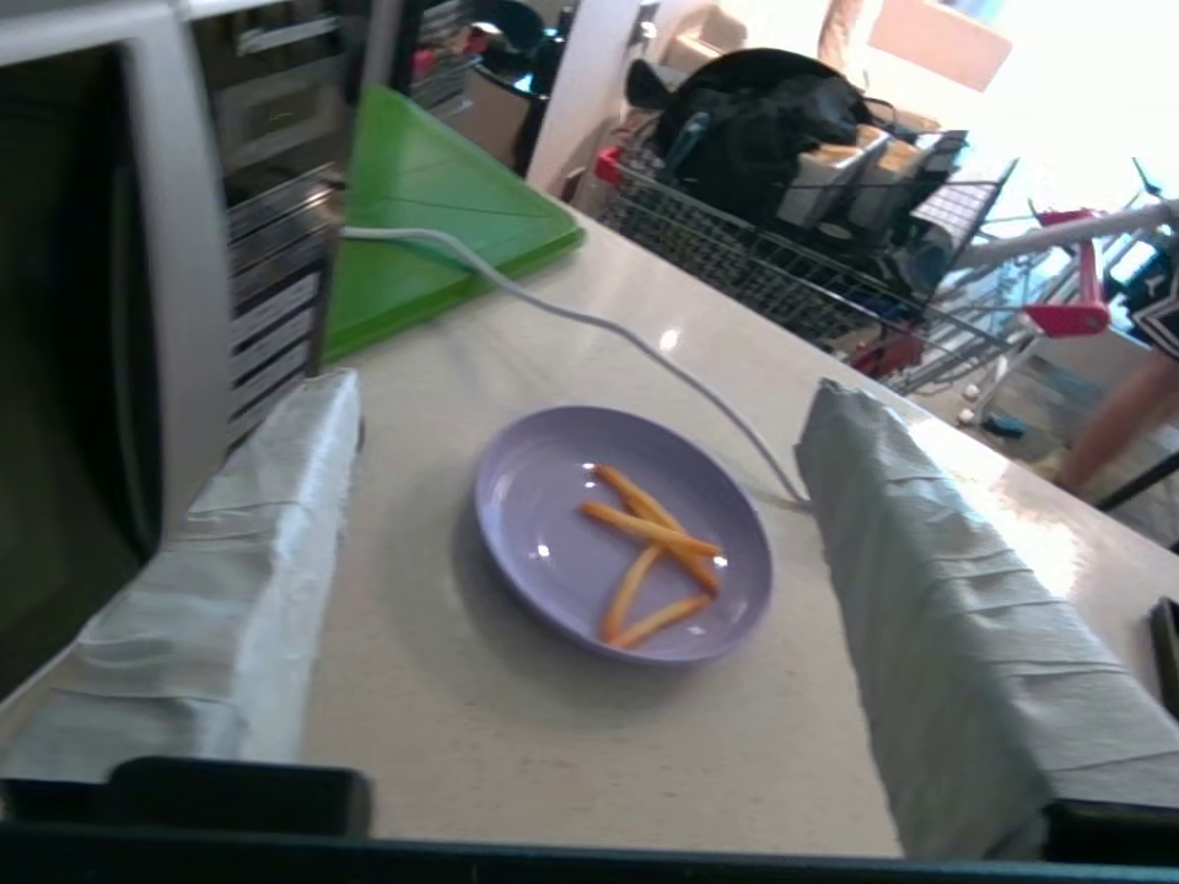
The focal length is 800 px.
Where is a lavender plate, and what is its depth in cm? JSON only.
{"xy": [565, 556], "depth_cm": 48.8}
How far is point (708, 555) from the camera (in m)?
0.509
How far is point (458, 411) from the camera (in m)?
0.549
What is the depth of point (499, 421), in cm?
55.6
